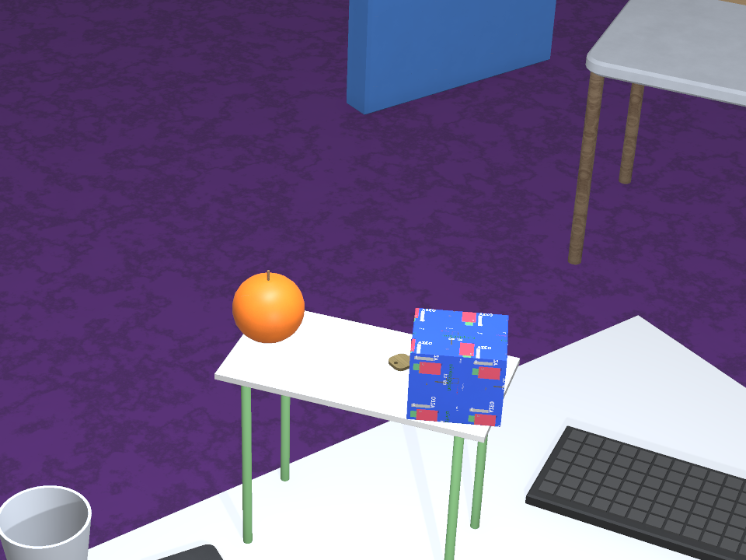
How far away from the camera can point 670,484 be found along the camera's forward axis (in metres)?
1.626

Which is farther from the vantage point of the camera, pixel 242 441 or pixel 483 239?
pixel 483 239

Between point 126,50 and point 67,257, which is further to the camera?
point 126,50

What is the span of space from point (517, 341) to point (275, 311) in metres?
1.610

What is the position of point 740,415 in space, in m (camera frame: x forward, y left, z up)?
(1.757, -0.412, -0.152)

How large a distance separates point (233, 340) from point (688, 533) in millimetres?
1535

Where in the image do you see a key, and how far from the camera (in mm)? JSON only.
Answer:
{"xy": [399, 362], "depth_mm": 1460}

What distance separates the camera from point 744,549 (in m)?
1.547

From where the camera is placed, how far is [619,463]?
1.653m

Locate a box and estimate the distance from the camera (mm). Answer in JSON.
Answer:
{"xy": [458, 367], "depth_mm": 1357}

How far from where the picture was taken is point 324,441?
273.5cm

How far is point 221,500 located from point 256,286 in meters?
0.272

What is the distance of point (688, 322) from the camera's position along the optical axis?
3.084 m

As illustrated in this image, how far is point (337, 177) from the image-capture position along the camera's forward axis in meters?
3.522

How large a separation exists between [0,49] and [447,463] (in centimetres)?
269.0

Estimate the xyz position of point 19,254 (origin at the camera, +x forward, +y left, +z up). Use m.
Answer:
(3.207, 0.723, 0.052)

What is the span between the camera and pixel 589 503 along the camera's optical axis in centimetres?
159.7

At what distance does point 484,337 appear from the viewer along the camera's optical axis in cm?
137.5

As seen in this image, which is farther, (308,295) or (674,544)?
(308,295)
